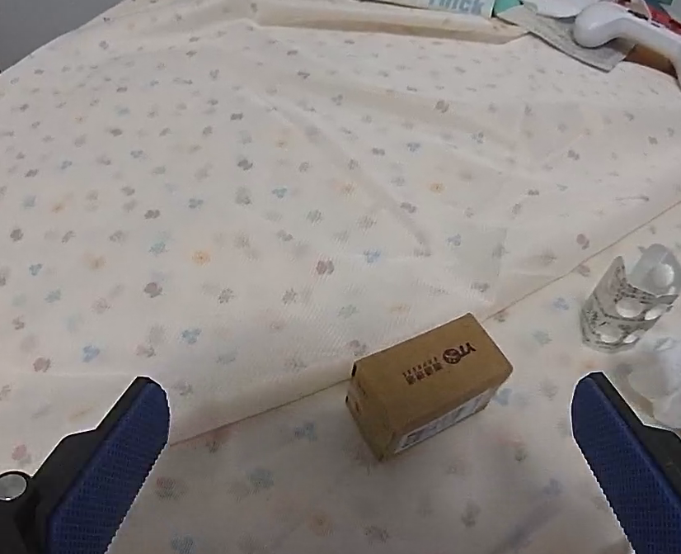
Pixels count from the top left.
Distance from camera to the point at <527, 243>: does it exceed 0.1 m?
Yes.
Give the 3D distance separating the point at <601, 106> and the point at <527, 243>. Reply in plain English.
Roughly 0.152 m.
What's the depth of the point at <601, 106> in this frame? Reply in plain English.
Roughly 0.298 m from the viewpoint.
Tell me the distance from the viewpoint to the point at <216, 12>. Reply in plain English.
Its depth is about 0.349 m.
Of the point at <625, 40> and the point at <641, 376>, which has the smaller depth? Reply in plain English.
Pretty sure it's the point at <641, 376>.
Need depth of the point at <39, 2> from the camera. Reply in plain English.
1.031 m or so.
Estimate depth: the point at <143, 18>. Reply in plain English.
Approximately 0.364 m.
